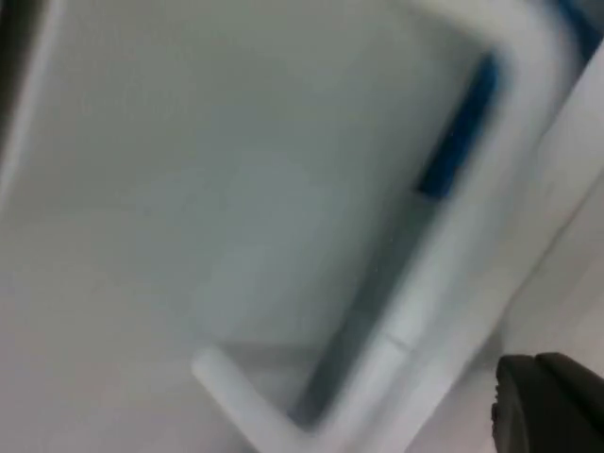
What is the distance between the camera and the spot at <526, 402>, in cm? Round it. 10 centimetres
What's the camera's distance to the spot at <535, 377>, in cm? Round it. 10 centimetres
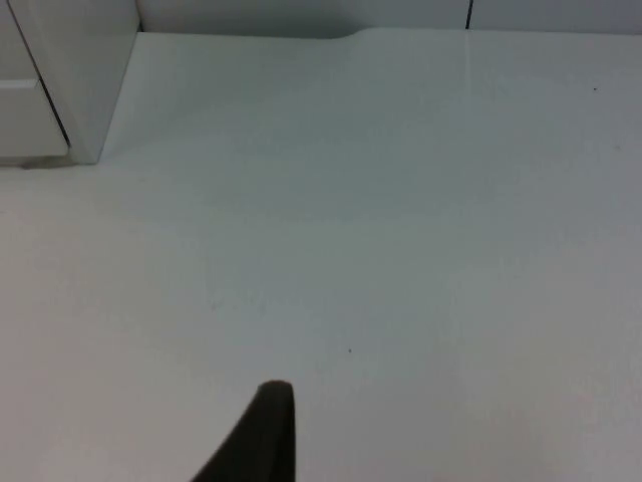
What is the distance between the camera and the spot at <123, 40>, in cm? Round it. 65 centimetres
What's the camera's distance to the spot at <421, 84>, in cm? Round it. 63 centimetres
